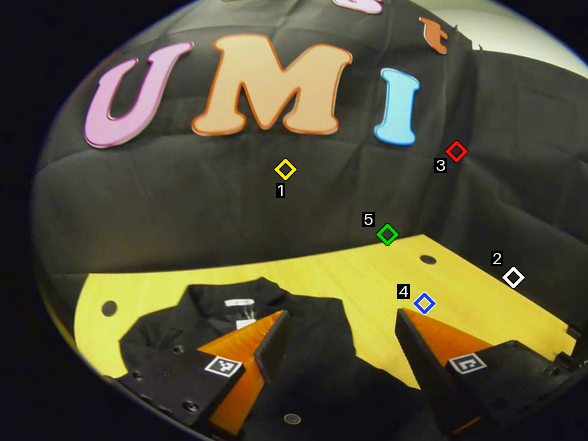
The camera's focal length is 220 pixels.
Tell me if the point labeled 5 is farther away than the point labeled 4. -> Yep
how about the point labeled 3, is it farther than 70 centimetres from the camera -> Nope
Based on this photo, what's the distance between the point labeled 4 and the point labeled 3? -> Around 47.9 centimetres
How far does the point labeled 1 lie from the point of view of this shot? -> Around 45.2 centimetres
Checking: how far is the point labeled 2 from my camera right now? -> Around 36.5 centimetres
